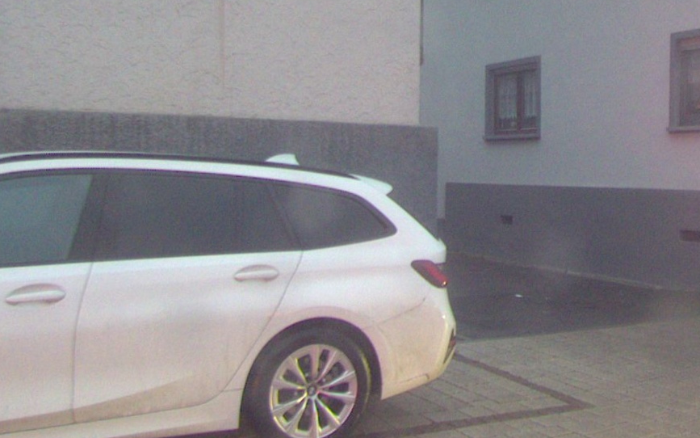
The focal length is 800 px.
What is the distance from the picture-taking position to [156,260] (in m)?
3.83

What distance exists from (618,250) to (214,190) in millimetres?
9642

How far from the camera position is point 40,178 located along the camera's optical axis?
381 centimetres

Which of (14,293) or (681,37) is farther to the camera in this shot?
(681,37)

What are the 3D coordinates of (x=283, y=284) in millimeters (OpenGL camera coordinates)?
(-316, -305, -4041)

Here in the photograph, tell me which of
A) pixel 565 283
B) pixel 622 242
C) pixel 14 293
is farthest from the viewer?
pixel 622 242

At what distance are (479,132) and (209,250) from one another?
12.3 metres

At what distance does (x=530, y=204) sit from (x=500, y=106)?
2231 mm

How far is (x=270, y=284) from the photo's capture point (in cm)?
400

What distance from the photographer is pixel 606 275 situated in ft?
40.8

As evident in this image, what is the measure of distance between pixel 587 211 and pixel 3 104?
9591mm

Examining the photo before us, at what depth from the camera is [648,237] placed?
38.7 ft

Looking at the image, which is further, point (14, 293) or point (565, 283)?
point (565, 283)

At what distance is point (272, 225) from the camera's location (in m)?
4.07

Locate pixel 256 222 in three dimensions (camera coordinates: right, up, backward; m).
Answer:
(-0.45, -0.02, -4.07)

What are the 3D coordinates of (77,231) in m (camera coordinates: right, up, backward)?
(-1.20, -0.05, -3.77)

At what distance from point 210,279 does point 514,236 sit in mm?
11312

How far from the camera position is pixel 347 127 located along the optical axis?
6444 millimetres

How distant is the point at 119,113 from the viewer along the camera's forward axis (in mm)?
5773

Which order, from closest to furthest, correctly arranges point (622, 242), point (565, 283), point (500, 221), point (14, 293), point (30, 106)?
point (14, 293), point (30, 106), point (565, 283), point (622, 242), point (500, 221)

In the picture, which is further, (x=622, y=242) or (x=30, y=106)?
(x=622, y=242)

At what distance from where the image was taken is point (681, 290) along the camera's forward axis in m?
10.0

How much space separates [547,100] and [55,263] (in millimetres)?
11457
